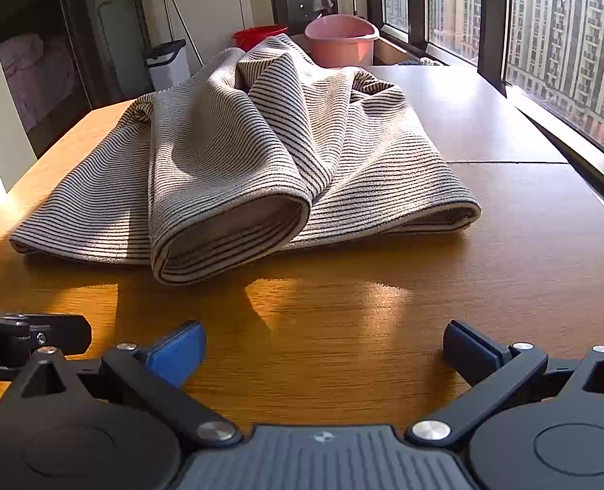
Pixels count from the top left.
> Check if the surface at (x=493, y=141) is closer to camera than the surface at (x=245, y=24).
yes
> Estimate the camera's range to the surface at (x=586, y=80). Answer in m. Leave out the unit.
0.714
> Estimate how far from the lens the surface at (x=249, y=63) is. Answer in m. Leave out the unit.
0.299
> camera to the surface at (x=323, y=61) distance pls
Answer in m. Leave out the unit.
1.843
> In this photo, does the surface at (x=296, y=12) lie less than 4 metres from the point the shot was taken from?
yes
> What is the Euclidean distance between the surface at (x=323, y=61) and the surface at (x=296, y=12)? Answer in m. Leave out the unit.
0.626
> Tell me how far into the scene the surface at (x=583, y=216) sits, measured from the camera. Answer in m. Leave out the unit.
0.181
